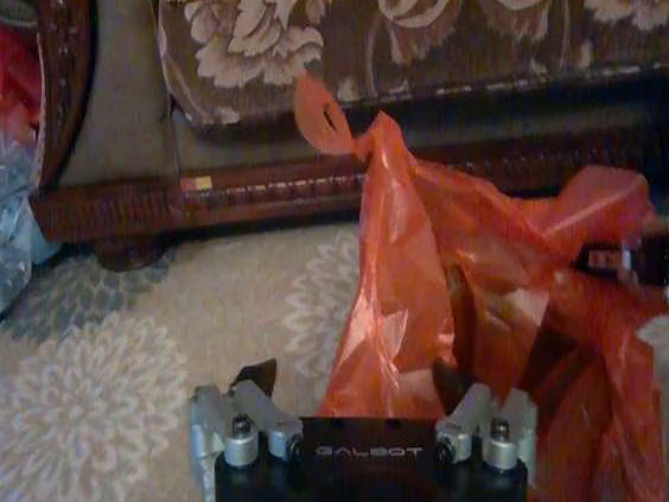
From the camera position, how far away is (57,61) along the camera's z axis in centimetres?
60.4

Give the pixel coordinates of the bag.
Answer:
[402, 300]

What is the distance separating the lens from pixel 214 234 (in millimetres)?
885

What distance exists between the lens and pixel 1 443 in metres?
0.560

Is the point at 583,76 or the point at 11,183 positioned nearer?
the point at 583,76

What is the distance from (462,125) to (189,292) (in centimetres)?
59.3

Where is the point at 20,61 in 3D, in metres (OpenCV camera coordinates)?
(-0.555, -0.252, 0.682)

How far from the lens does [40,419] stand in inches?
23.02

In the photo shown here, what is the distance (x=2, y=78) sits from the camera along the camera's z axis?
68.8 centimetres

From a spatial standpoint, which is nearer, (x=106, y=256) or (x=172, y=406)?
(x=172, y=406)

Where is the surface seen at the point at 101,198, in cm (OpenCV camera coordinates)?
(-43.1, -7.3, 71.4)

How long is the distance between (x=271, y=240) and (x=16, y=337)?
0.482 m

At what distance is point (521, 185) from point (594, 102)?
0.186 m

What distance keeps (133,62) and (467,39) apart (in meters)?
0.534

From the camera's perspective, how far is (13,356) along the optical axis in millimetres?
666

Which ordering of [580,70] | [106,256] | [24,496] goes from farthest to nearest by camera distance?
[106,256], [580,70], [24,496]

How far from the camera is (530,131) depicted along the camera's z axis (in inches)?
30.85

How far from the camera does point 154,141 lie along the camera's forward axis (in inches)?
26.90
